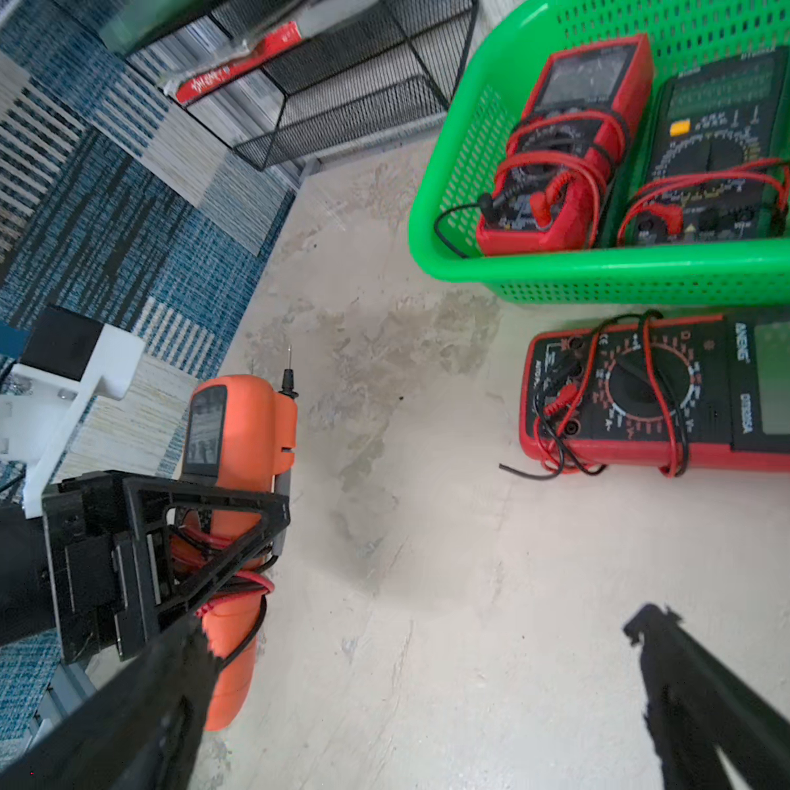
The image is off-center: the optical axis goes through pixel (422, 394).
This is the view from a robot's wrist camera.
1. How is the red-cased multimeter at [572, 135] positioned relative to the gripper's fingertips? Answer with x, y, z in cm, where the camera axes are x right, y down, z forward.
(10.6, -22.0, 22.0)
